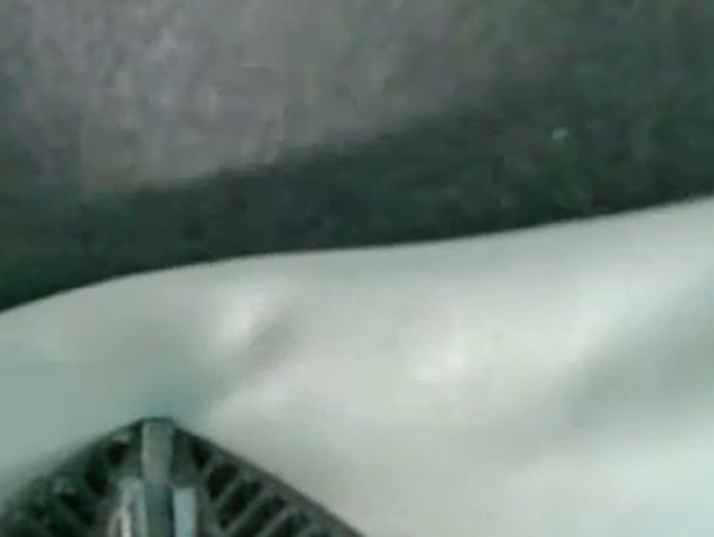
How far does pixel x=464, y=33 lie from the point of view of this shot (centimeters)? Tell me briefly. I'd say 13.2cm.
Could you estimate how far pixel x=673, y=10 is from the camera (centimeters)? Tell me briefly. Maybe 13.4cm.
How far is pixel x=673, y=10 away from pixel x=464, y=33 (centimeters)? Tell me briefly. Estimated: 2.6cm.
Let me know the depth of pixel x=171, y=58. I need it in centimeters. Tell me briefly. About 12.9cm.
Range to pixel x=420, y=44 (centimeters)? Tell me briefly. Pixel x=420, y=44 sits about 13.2cm away.
Quick one: depth of pixel x=309, y=93 (centimeters)? Tell me briefly. Around 13.2cm.
Let me know the depth of pixel x=74, y=217. I need it in centimeters. Tell me briefly. I'd estimate 13.3cm.
